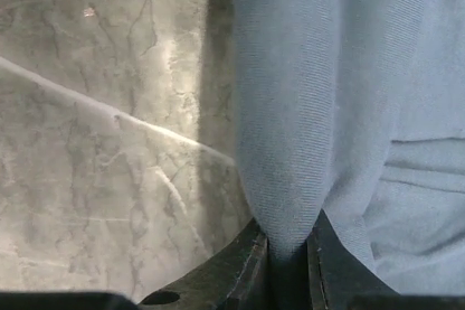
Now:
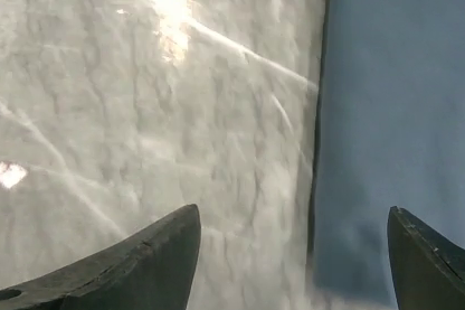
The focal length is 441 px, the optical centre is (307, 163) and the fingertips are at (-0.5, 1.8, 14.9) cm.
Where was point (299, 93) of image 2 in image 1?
[197, 165]
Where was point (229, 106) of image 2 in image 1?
[93, 185]
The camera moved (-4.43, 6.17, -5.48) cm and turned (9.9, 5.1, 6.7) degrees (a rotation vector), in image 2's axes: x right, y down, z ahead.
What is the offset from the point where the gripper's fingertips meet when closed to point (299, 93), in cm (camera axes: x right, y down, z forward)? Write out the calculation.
Same point in image 1: (197, 165)
Lens distortion: small
Corrected for the turn = (197, 165) rotated by (-9.9, -5.1, -6.7) degrees = (157, 259)
Disparity in y = 259 − 93 = 166 px
Pixels from centre = 259 − 163 = 96 px
Depth = (focal length × move down − pixels from centre × move ahead) ÷ disparity = (441 × 6.17 − 96 × (-5.48)) ÷ 166 = (2720.97 − (-526.08)) ÷ 166 = 3247.05 ÷ 166 = 19.6 cm
Right of the camera = (x − centre x) × depth ÷ focal length = (299 − 307) × 19.6 ÷ 441 = -0.4 cm
Down from the camera = (y − centre y) × depth ÷ focal length = (93 − 163) × 19.6 ÷ 441 = -3.1 cm
Offset = (right, down, depth) − fingertips = (-0.4, -3.1, 19.6) − (-0.5, 1.8, 14.9) = (0.1, -4.9, 4.7) cm
Between the fingers? no
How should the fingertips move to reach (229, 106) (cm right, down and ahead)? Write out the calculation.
Same point in image 1: (93, 185)
Lens distortion: small
Corrected for the turn = (93, 185) rotated by (-9.9, -5.1, -6.7) degrees = (44, 295)
Disparity in y = 295 − 106 = 189 px
Pixels from centre = 295 − 163 = 132 px
Depth = (focal length × move down − pixels from centre × move ahead) ÷ disparity = (441 × 6.17 − 132 × (-5.48)) ÷ 189 = (2720.97 − (-723.36)) ÷ 189 = 3444.33 ÷ 189 = 18.2 cm
Right of the camera = (x − centre x) × depth ÷ focal length = (229 − 307) × 18.2 ÷ 441 = -3.2 cm
Down from the camera = (y − centre y) × depth ÷ focal length = (106 − 163) × 18.2 ÷ 441 = -2.4 cm
Offset = (right, down, depth) − fingertips = (-3.2, -2.4, 18.2) − (-0.5, 1.8, 14.9) = (-2.7, -4.2, 3.3) cm
Between the fingers? no
